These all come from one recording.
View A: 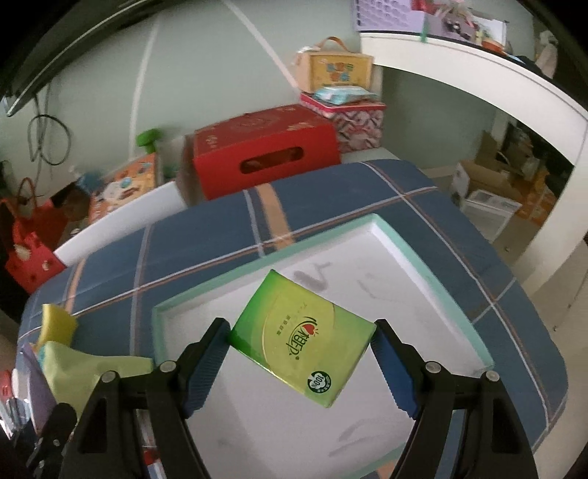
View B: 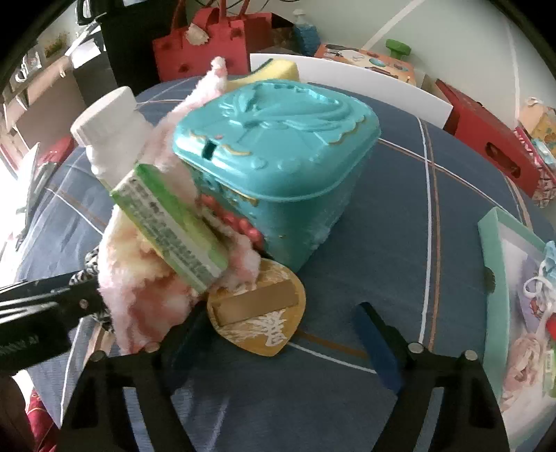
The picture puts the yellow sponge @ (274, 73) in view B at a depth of 13.5 cm.
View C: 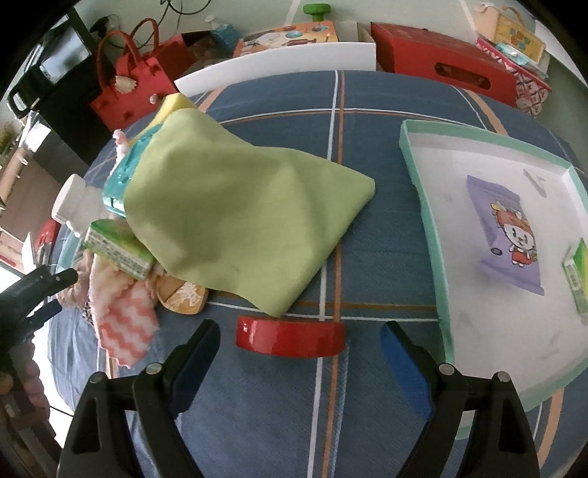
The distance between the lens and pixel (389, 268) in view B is 13.0 cm.
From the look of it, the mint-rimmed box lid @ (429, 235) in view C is 12.9 cm from the camera.
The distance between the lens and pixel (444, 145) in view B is 21.3 cm.
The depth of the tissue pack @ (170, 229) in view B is 8.1 cm.
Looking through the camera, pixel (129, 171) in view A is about 43.3 cm away.
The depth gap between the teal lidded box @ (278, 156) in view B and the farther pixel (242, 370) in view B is 4.2 cm.
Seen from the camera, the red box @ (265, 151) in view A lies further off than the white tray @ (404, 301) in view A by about 22.0 cm.
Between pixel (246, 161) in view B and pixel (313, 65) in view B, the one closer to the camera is pixel (246, 161) in view B.
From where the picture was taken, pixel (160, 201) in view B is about 7.7 cm away.
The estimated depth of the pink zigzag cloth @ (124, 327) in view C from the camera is 12.9 cm.
